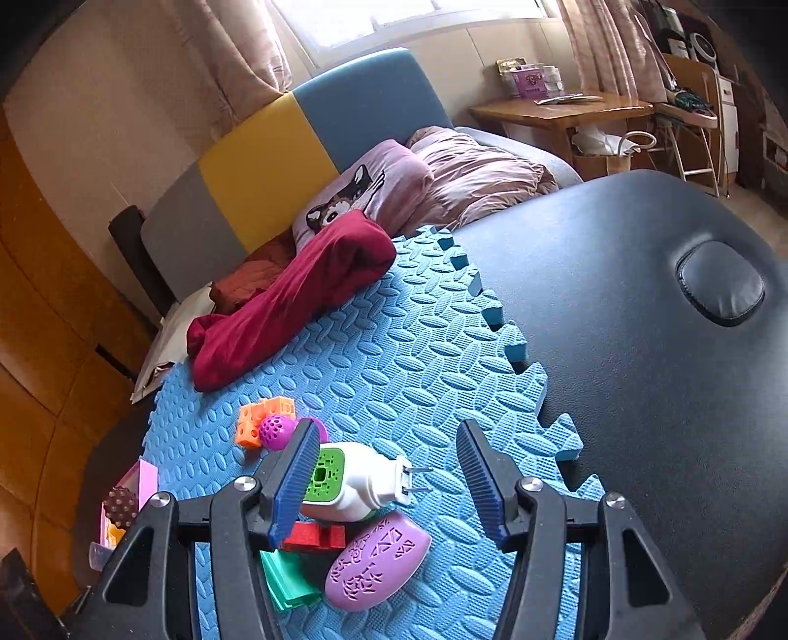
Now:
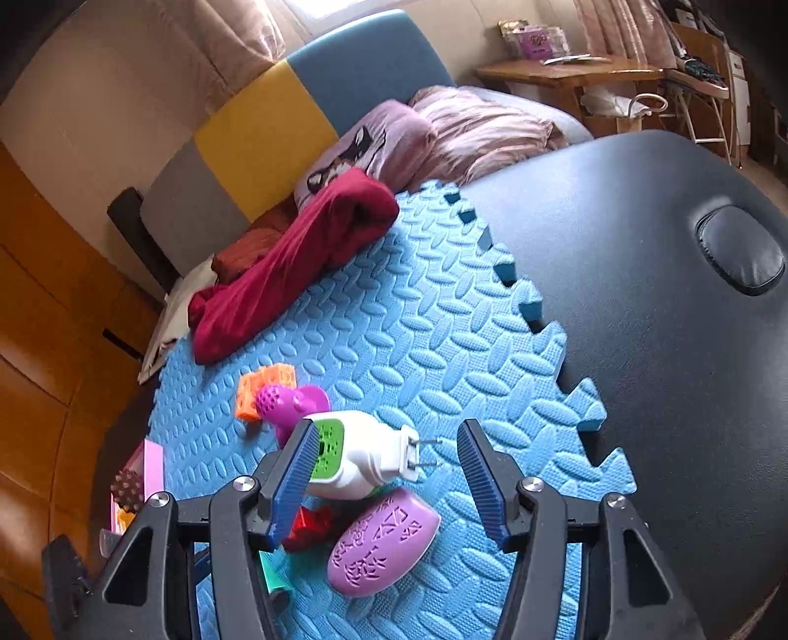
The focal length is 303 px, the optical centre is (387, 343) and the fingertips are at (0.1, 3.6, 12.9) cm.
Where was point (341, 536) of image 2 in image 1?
[339, 555]
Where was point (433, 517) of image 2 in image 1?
[425, 537]
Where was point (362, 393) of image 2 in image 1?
[358, 426]
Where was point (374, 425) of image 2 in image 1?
[371, 454]
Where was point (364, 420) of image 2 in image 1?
[362, 449]
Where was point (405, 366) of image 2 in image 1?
[398, 402]
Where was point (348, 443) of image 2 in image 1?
[348, 469]
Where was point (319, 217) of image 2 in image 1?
[321, 257]
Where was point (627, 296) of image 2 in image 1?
[608, 335]
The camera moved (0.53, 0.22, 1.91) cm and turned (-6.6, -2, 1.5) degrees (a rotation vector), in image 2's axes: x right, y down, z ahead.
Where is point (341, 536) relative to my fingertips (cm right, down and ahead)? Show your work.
Same point in image 1: (339, 555)
Lens distortion: too large to triangulate
Depth: about 14.3 cm
Right of the camera: about -2.6 cm
Down from the camera: about 10.8 cm
Offset = (right, down, depth) - fingertips = (-2.6, 10.8, 14.3) - (0.1, 3.6, 12.9) = (-2.7, 7.2, 1.4) cm
If I closed now, would that point be between the fingertips? no
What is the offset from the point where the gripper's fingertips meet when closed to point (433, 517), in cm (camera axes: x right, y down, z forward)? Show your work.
Same point in image 1: (425, 537)
Lens distortion: too large to triangulate
Depth: about 13.0 cm
Right of the camera: about 2.2 cm
Down from the camera: about 8.5 cm
Offset = (right, down, depth) - fingertips = (2.2, 8.5, 13.0) - (0.1, 3.6, 12.9) = (2.1, 4.9, 0.1) cm
If I closed now, would that point be between the fingertips? no
